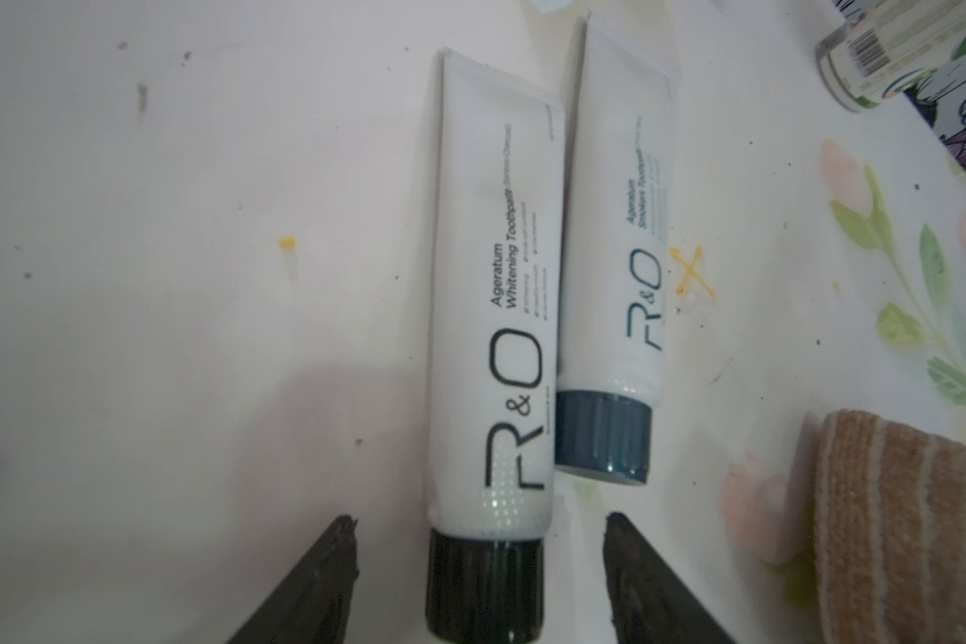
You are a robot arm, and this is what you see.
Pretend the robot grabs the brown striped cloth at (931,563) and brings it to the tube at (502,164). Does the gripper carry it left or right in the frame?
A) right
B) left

B

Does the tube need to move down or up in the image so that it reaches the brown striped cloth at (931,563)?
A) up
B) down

B

